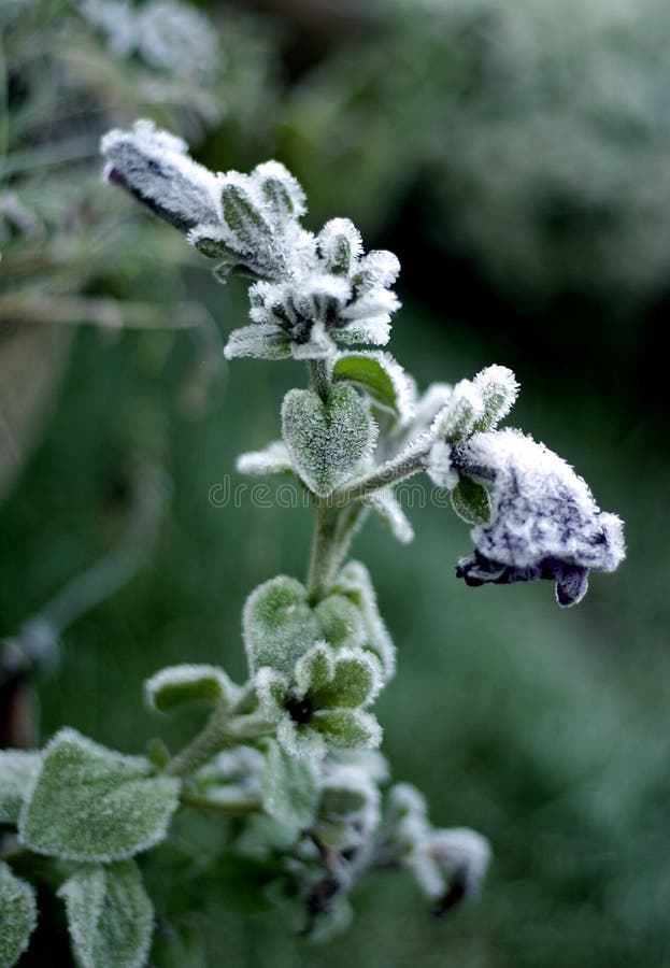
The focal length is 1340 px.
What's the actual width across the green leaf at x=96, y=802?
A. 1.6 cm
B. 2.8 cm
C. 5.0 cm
B.
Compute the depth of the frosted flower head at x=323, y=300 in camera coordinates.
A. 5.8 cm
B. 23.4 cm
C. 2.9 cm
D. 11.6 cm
B.
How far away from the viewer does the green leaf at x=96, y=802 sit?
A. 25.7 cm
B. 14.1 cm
A.
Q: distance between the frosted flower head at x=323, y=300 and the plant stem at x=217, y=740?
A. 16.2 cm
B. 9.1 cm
B.
